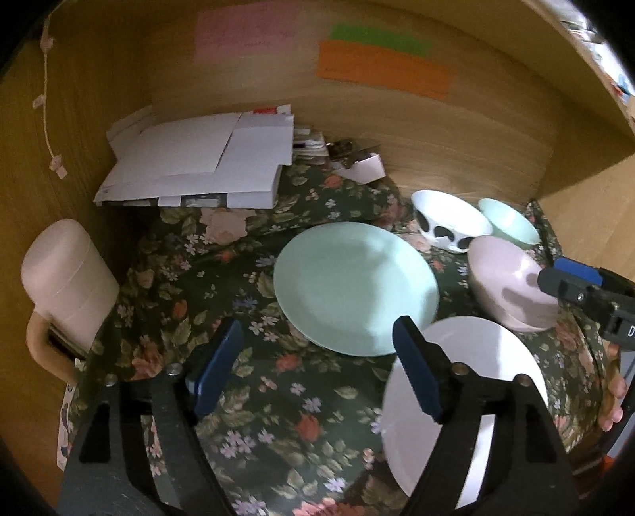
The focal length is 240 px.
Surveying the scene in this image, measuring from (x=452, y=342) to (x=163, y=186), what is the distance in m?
0.303

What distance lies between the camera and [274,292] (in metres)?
0.257

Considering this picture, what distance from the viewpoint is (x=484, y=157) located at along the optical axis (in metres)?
0.345

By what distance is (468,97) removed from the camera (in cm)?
27.0

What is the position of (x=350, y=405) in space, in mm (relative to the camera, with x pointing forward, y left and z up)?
(173, -28, -124)

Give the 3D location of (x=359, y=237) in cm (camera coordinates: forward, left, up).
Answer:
(31.9, -5.6, 2.5)

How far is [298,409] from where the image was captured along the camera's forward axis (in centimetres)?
17.0

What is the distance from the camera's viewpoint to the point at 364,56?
0.805ft

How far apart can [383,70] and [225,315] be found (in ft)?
1.222

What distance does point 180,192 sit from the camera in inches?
6.89

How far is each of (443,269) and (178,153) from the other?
0.349 meters

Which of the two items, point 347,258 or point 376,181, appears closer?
point 347,258

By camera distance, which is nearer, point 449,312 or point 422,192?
point 449,312

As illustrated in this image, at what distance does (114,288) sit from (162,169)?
0.121 metres

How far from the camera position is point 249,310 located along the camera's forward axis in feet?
0.779

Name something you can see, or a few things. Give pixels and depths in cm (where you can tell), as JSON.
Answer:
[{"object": "mint bowl", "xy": [511, 222], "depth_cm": 37.8}, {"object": "floral cloth", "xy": [278, 397], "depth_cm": 17.7}, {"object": "mint plate", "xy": [353, 286], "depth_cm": 27.1}, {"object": "pink bowl", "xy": [511, 286], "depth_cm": 26.6}, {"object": "white plate", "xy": [486, 344], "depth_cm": 19.3}, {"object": "pink lidded mug", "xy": [68, 274]}]

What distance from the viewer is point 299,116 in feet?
1.031
